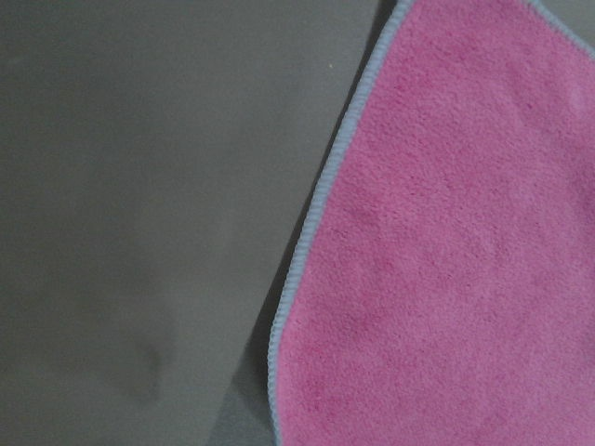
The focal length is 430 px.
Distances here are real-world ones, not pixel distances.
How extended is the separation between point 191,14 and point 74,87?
0.05 meters

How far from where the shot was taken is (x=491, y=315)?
0.686ft

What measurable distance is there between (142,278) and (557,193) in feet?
0.65

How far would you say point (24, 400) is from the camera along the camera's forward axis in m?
0.15

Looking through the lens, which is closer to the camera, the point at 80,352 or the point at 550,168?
the point at 80,352

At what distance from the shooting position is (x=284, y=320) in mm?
175

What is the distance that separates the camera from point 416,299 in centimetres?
19.5

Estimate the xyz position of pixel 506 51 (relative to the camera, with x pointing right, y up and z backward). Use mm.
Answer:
(96, 80, -199)

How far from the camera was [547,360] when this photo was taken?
0.22m

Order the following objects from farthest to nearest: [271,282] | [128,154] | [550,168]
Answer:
[550,168], [271,282], [128,154]

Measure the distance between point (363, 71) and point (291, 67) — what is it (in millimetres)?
31

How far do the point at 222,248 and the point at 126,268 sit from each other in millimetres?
35

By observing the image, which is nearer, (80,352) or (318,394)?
(80,352)

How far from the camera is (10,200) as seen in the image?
0.14 m

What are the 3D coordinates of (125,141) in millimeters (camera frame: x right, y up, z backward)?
(-61, 30, -154)

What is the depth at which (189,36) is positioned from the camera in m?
0.16

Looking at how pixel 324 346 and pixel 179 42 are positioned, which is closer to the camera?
pixel 179 42

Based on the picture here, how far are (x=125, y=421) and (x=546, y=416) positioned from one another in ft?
0.68

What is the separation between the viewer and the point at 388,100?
0.598ft

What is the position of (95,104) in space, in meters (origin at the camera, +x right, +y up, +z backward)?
(-0.070, 0.042, -0.150)

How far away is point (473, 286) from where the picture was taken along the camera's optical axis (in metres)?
0.20

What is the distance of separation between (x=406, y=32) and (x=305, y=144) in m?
0.07

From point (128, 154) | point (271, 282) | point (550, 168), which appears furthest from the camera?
point (550, 168)
